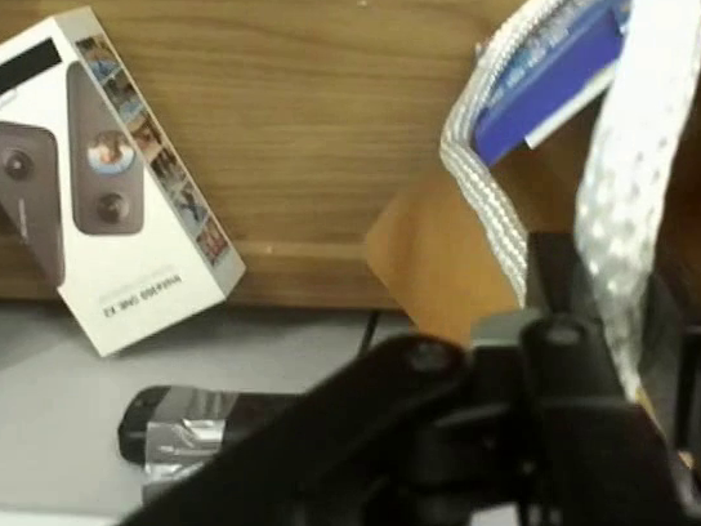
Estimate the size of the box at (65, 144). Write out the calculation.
Physical size ≈ 22.6 cm
Opposite edges: (4, 42), (173, 322)
Apparent size = √((173 - 4)² + (322 - 42)²) = 327 px
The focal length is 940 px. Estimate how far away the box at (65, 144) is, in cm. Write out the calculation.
Distance from the camera = focal length · physical size / apparent size = 940 · 22.6 / 327 = 65.0 cm
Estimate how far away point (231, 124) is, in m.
0.708
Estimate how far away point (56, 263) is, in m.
0.680
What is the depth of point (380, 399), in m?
0.112
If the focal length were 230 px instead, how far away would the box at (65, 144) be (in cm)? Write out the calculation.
Distance from the camera = focal length · physical size / apparent size = 230 · 22.6 / 327 = 15.9 cm
